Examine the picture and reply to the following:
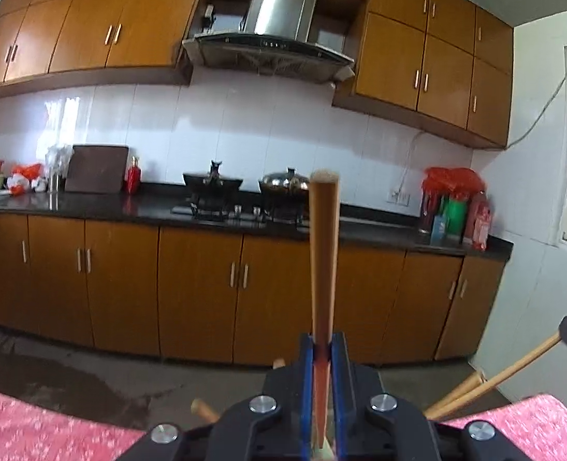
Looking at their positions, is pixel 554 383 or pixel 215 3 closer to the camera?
pixel 554 383

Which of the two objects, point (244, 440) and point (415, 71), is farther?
point (415, 71)

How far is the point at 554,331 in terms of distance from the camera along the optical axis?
1137mm

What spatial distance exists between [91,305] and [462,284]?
1.953 meters

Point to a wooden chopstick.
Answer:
[324,258]

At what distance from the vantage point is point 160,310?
1.379 meters

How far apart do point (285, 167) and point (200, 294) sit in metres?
0.919

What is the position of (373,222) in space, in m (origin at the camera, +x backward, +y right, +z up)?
(-1.978, 0.569, 0.057)

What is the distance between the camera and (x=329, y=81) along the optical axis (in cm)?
176.5

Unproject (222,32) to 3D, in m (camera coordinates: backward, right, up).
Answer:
(-1.269, -0.307, 0.928)

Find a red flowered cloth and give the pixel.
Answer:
(39, 450)

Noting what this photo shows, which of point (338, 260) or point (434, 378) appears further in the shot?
point (434, 378)

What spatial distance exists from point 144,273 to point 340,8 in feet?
5.978

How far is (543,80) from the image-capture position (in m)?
1.304

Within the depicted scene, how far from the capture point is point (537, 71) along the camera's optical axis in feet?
4.412

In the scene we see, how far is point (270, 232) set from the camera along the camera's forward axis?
4.519ft

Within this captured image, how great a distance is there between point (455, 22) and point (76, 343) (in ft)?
9.354

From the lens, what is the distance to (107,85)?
1.647 meters

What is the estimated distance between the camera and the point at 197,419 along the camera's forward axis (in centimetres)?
111.8
